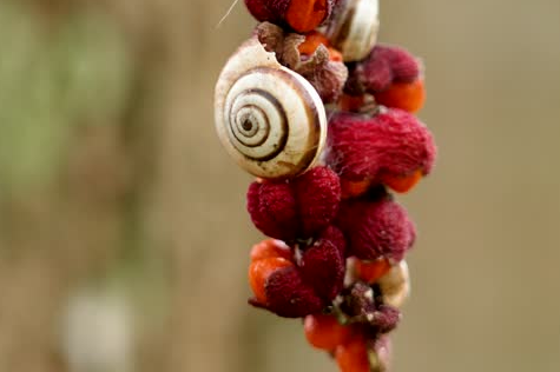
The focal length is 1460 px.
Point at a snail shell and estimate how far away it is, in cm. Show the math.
Position in the image: (268, 114)
Edge pixels: (236, 52), (298, 173)
Size in pixels = sqrt((298 - 236)^2 + (173 - 52)^2) = 136 px
Physical size ≈ 1.6 cm
Distance = focal length * physical size / size in pixels = 1460 * 1.6 / 136 = 17.2 cm
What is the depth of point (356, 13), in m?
0.179
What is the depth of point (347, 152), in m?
0.177
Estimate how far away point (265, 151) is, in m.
0.167
